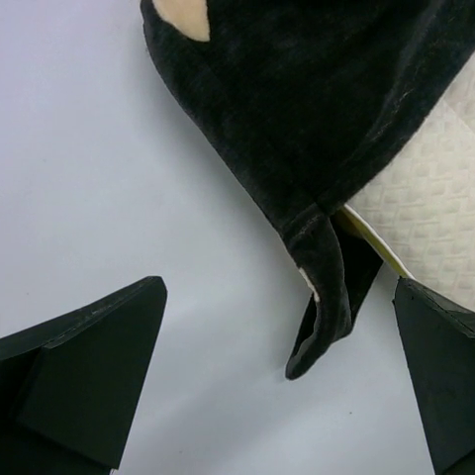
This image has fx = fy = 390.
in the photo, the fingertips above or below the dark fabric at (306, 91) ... below
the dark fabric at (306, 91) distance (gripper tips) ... 15.2 centimeters
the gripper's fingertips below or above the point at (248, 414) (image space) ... above
